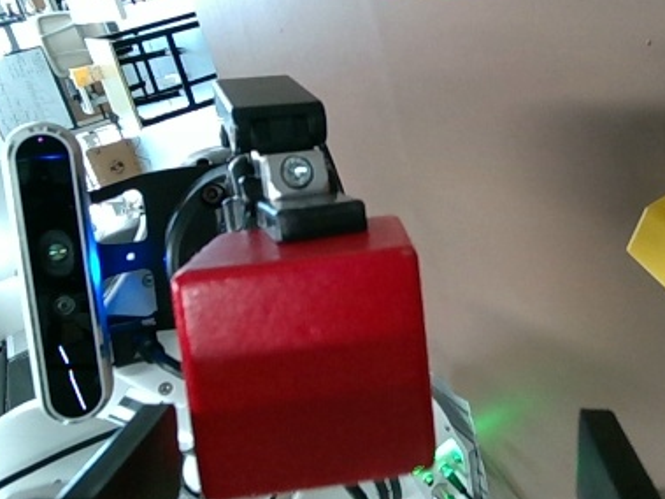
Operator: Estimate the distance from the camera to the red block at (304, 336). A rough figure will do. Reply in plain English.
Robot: 0.14 m from the camera.
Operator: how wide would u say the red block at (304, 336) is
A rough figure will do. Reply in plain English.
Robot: Close to 0.05 m.
